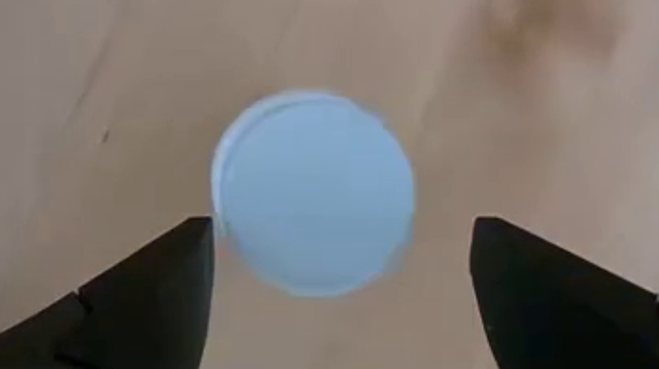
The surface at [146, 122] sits 0.175 meters from the camera.
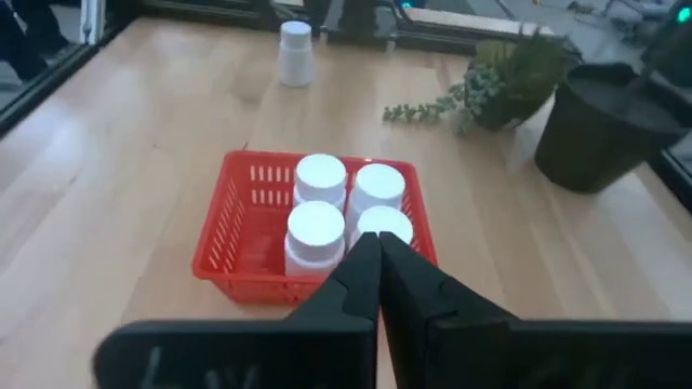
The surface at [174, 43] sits 0.508 meters from the camera.
